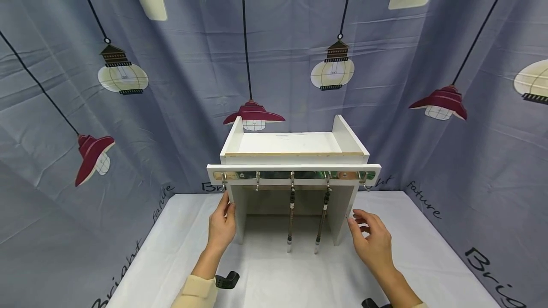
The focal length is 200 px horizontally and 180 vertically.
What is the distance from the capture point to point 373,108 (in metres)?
0.634

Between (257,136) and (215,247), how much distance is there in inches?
15.00

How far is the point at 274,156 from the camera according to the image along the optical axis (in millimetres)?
447

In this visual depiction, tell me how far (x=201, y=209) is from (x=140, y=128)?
40.4 cm

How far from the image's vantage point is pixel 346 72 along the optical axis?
570mm

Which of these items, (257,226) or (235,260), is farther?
(257,226)

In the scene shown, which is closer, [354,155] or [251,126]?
[354,155]

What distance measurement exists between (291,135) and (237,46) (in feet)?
1.082

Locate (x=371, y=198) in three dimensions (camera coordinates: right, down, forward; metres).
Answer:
(0.424, 0.203, 0.833)

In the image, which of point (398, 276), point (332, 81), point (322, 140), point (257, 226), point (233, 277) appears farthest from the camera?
point (257, 226)

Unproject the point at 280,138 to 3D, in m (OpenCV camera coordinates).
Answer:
(0.042, -0.056, 0.670)

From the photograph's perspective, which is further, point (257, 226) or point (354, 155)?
point (257, 226)

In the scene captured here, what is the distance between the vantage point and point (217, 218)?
0.501 m

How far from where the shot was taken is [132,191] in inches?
24.20

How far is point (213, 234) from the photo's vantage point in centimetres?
48.3

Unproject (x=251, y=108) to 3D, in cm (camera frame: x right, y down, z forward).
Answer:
(-5.2, -16.1, 64.2)

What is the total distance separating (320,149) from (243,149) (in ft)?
0.760

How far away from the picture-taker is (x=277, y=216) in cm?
77.9

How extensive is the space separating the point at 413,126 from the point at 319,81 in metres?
0.410

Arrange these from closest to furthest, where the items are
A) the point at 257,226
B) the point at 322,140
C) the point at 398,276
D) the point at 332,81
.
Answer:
the point at 398,276 → the point at 332,81 → the point at 322,140 → the point at 257,226

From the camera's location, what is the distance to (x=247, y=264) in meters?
0.612

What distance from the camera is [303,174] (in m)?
0.455

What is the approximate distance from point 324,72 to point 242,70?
232mm
